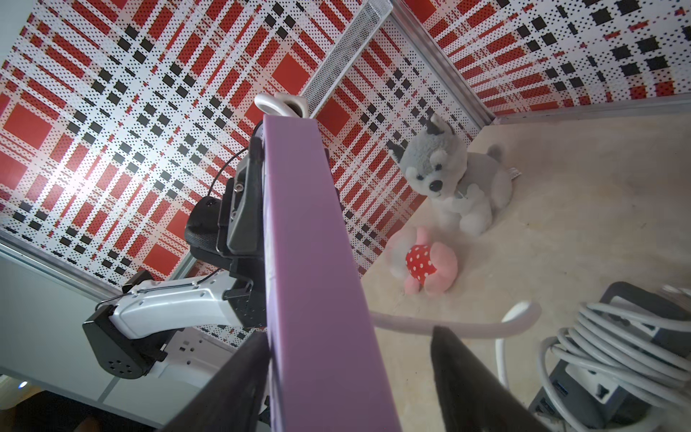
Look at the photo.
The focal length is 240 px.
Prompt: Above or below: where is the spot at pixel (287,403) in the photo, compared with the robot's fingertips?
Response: The spot at pixel (287,403) appears below the robot's fingertips in the photo.

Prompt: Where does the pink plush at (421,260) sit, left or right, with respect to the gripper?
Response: Right, no doubt.

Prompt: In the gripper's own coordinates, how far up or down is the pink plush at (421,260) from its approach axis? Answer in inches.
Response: It's 8 inches down.

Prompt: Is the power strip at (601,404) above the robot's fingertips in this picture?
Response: No.

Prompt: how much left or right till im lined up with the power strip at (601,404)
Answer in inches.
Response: Probably 9 inches right.

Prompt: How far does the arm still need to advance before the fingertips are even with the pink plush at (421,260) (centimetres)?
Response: About 32 centimetres along the axis.

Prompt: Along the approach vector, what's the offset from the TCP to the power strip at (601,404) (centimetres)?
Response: Estimated 6 centimetres.

